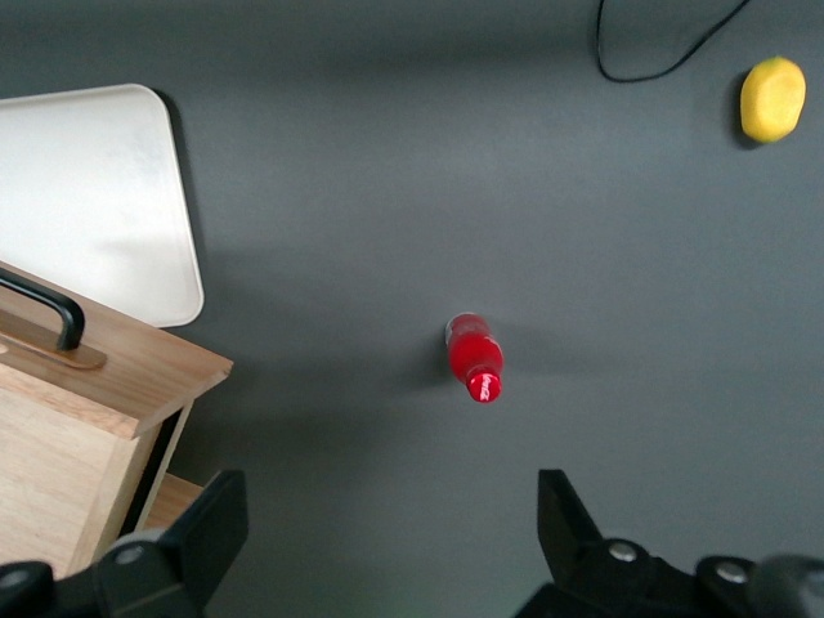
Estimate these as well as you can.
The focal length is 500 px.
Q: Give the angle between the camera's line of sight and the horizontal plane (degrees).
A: 79 deg
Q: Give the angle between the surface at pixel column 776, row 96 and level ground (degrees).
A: 9 deg
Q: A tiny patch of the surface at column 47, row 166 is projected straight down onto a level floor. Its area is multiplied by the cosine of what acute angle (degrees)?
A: 0 deg
